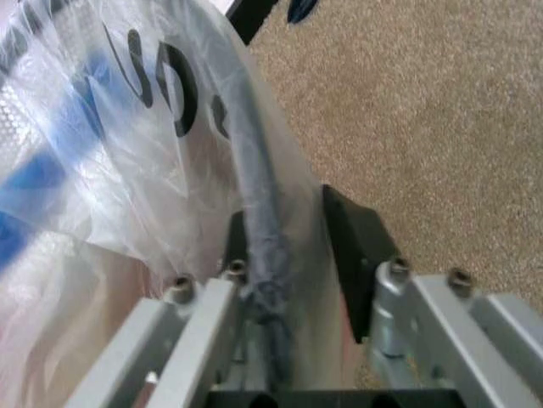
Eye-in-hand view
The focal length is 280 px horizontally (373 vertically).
what depth is point column 316, row 130 at
Approx. 347 millimetres.
What distance is point column 409, row 223 from the camera at?
Approx. 272 millimetres.
Is point column 287, row 104 less than 700 millimetres from the camera?
Yes.
i need the depth for point column 453, row 121
Approx. 259 millimetres.
please estimate depth for point column 432, row 51
Approx. 277 millimetres.
From the viewpoint of this shot, is point column 509, row 24 under 100 millimetres away?
No.
